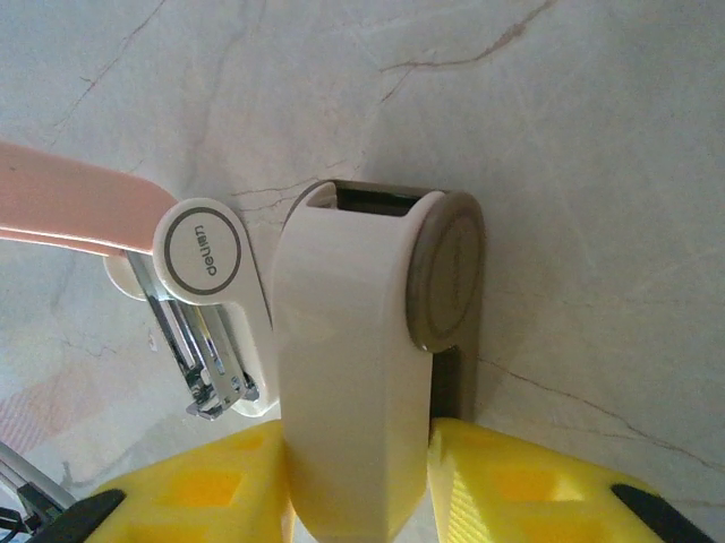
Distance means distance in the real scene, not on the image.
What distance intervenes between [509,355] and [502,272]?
0.056ft

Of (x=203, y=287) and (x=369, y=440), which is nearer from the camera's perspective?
(x=369, y=440)

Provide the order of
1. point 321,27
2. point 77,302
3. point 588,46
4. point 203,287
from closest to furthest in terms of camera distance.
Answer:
point 588,46
point 321,27
point 203,287
point 77,302

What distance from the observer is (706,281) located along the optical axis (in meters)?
0.06

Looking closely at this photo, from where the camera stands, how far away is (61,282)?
20.5 centimetres

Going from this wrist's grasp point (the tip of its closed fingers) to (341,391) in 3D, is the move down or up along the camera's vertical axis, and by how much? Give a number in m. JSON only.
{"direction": "up", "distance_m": 0.017}

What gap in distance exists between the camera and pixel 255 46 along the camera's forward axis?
0.311 feet

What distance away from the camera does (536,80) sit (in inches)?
2.63

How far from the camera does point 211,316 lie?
11.5cm

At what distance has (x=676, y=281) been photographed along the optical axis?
65 millimetres

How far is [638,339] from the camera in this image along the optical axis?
7.1 cm

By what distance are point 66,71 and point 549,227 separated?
6.02 inches

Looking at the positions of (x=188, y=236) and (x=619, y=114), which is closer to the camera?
(x=619, y=114)

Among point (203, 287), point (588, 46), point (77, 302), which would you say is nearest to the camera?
point (588, 46)

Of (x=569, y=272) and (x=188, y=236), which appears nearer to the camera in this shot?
(x=569, y=272)

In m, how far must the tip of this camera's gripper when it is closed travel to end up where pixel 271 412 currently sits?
0.06

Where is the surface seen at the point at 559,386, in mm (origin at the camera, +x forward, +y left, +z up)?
(82, -37, -21)

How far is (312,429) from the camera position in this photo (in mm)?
74

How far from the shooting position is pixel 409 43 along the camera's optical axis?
7.6 centimetres

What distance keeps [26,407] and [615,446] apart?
39.6 cm

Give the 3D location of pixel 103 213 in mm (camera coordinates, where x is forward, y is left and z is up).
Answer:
(89, 51, 12)

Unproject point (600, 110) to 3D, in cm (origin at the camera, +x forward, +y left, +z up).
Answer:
(6.3, -3.5, 2.3)

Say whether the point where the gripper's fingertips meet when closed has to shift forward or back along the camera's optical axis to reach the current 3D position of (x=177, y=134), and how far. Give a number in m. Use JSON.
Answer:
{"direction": "forward", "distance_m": 0.027}

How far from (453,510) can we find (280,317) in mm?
41

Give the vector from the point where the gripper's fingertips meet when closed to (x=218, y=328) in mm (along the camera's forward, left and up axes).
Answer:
(24, 38, 20)

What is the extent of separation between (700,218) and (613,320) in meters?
0.02

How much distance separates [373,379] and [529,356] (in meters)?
0.04
